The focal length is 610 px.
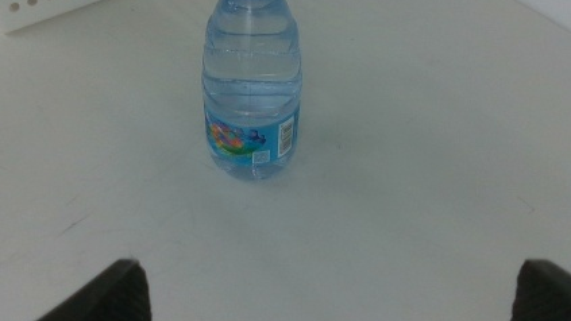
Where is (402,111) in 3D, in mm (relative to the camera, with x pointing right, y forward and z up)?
(97, 501, 41)

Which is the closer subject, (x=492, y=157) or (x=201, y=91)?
(x=492, y=157)

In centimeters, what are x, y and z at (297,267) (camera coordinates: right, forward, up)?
(0.8, 40.2, -7.0)

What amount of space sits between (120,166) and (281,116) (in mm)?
137

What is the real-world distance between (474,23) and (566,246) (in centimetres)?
25.3

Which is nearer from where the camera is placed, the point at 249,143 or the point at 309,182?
the point at 249,143

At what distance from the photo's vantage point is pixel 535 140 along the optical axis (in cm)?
48.7

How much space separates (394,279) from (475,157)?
0.435 ft

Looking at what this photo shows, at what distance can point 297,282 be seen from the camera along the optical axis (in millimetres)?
395

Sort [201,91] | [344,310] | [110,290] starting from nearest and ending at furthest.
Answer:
[110,290] → [344,310] → [201,91]

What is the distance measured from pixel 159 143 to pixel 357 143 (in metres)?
0.151

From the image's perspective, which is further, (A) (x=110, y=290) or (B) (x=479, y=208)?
(B) (x=479, y=208)

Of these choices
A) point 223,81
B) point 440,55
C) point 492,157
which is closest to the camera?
point 223,81

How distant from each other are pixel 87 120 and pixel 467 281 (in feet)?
0.994

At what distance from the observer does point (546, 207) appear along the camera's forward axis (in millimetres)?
443

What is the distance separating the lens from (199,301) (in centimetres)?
38.4

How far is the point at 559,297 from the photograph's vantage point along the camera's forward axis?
0.098 meters

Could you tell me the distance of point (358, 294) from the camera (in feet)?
1.285

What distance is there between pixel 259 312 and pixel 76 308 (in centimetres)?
29.5

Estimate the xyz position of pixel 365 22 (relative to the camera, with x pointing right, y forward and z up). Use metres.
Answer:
(0.076, 0.577, 0.132)

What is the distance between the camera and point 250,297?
0.387 metres

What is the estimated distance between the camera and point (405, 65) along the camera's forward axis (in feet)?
1.770

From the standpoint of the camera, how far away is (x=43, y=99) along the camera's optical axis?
1.600 ft
